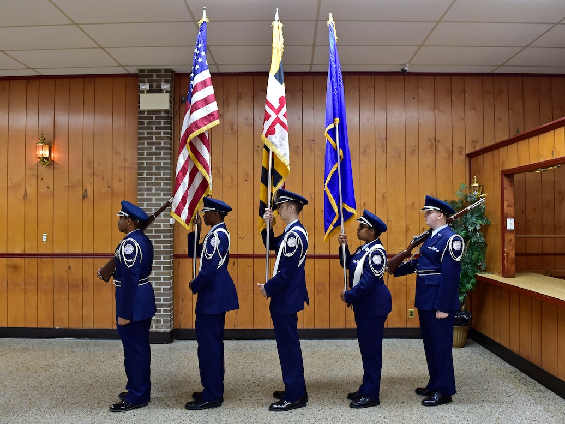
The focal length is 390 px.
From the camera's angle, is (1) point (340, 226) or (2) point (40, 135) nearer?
(1) point (340, 226)

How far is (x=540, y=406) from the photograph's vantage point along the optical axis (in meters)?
2.99

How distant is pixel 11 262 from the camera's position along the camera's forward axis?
485 cm

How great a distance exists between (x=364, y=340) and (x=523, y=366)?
6.16ft

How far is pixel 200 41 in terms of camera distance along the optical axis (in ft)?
10.4

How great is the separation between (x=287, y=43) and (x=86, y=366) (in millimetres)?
3840

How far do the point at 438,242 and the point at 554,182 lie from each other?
8.82 feet

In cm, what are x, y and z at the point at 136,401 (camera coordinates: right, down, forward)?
(-111, 145, 296)

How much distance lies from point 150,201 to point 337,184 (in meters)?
2.53

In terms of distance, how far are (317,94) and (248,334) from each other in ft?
10.0

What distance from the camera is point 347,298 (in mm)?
2902

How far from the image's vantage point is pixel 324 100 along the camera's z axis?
477 centimetres

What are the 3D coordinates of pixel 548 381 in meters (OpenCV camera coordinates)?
(2.30, 1.46, 3.32)

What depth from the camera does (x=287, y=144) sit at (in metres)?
3.09

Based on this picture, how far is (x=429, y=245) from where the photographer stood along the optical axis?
10.1 feet

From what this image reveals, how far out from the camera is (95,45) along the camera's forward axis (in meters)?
4.05

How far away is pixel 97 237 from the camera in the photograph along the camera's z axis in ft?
15.8

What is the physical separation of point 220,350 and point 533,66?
4745 mm

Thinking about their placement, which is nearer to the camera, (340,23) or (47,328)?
(340,23)

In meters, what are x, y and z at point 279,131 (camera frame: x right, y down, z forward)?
(-0.02, -0.64, 3.07)
